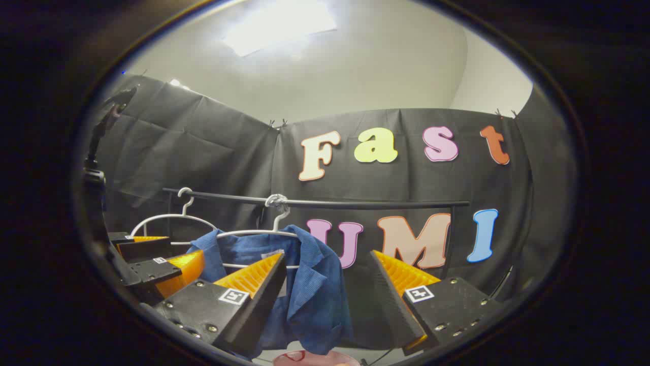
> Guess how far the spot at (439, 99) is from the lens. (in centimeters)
76.4 cm
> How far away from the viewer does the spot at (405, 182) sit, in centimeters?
69.9 cm
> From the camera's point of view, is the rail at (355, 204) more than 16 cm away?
yep
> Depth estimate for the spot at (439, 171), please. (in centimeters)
64.0 cm
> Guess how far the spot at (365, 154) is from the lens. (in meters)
0.840 m
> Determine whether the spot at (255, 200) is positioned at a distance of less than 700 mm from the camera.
yep
